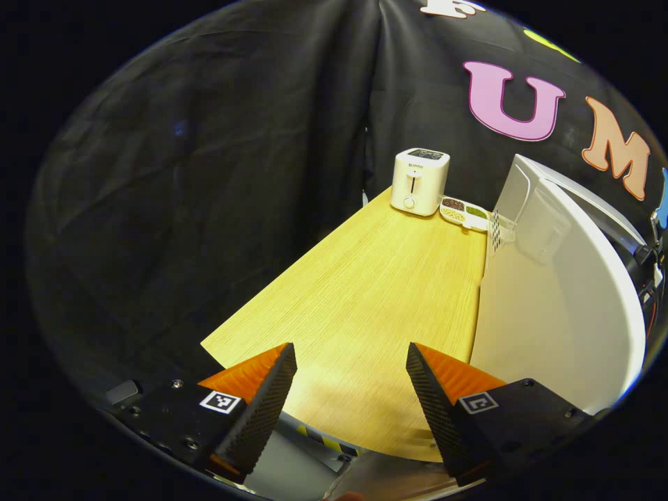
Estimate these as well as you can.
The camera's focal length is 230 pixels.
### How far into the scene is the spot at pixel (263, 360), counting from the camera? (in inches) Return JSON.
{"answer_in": 4.4}

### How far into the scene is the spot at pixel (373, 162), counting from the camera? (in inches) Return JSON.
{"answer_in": 30.9}

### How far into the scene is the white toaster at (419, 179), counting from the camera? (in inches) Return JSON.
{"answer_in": 19.3}

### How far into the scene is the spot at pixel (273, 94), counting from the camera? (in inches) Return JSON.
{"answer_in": 15.6}

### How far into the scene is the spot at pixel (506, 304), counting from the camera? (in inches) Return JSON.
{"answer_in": 8.3}

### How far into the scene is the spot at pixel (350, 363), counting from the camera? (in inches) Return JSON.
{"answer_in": 10.0}

